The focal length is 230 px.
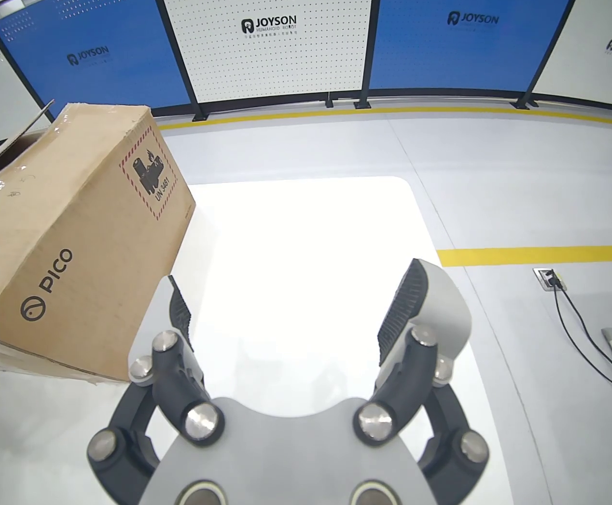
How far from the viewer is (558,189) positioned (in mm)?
1361

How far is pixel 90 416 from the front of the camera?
244 millimetres

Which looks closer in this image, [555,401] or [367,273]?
[367,273]

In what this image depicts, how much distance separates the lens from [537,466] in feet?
2.11

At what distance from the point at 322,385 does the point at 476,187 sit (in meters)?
1.64

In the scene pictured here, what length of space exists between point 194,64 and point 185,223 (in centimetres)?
222.8

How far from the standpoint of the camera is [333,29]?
5.568 ft

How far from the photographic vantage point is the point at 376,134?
1793mm

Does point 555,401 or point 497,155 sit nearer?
point 555,401

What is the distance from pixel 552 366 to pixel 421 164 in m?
1.26

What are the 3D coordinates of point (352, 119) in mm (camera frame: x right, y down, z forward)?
(400, -1118, 1952)

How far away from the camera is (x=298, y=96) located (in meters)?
2.09

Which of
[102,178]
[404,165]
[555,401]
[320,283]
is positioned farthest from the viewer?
[404,165]

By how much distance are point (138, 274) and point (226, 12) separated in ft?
7.42

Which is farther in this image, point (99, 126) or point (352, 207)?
point (352, 207)

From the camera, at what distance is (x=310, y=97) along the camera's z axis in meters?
2.10

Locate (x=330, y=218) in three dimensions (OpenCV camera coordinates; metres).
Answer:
(0.041, -0.052, 0.390)

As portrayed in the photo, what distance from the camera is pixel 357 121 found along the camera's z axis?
6.331 feet

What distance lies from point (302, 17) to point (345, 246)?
7.129ft

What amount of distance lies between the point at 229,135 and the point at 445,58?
195.2 centimetres

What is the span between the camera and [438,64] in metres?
1.89

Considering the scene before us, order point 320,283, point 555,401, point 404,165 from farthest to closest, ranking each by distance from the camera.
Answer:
point 404,165 → point 555,401 → point 320,283

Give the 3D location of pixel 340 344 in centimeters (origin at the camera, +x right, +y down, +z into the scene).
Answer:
(4.1, 11.1, 27.5)
